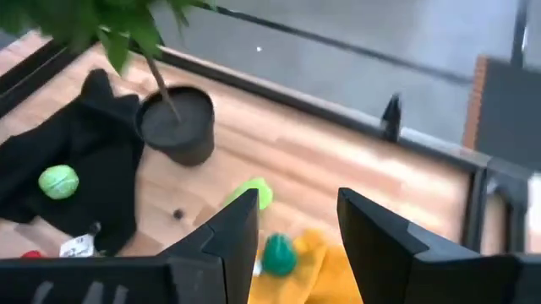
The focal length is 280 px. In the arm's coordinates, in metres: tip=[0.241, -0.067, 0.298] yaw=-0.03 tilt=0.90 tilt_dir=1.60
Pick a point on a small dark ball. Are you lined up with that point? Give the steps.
Small dark ball: at (177, 214)
Where the gripper would land if lowered vertically: (298, 281)
Gap right in the picture ~ -0.188 m
Gap up in the picture ~ 0.099 m
Picture right, in the arm's axes = (cos(yaw), sin(yaw)) = (cos(-0.03), sin(-0.03)) = (1.000, -0.030)
Picture up, in the arm's axes = (-sin(yaw), cos(yaw)) = (0.030, 1.000)
Move = gap right * picture right + gap up * picture up = -0.188 * (1.000, -0.030) + 0.099 * (0.030, 1.000) = (-0.185, 0.105) m
Goal = tip + move = (0.241, -0.067) + (-0.185, 0.105) = (0.056, 0.038) m
Distance to move = sqrt((-0.185)**2 + 0.105**2) = 0.213 m
Lined up (within 0.02 m)? 0.213 >= 0.02, so no
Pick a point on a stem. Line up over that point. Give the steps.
Stem: at (155, 71)
Where the gripper would land if lowered vertically: (298, 281)
Gap right in the picture ~ -0.172 m
Gap up in the picture ~ 0.221 m
Picture right, in the arm's axes = (cos(yaw), sin(yaw)) = (cos(-0.03), sin(-0.03)) = (1.000, -0.030)
Picture up, in the arm's axes = (-sin(yaw), cos(yaw)) = (0.030, 1.000)
Move = gap right * picture right + gap up * picture up = -0.172 * (1.000, -0.030) + 0.221 * (0.030, 1.000) = (-0.165, 0.226) m
Goal = tip + move = (0.241, -0.067) + (-0.165, 0.226) = (0.076, 0.159) m
Distance to move = sqrt((-0.165)**2 + 0.226**2) = 0.280 m
Lined up before moving (within 0.02 m)? 0.280 >= 0.02, so no
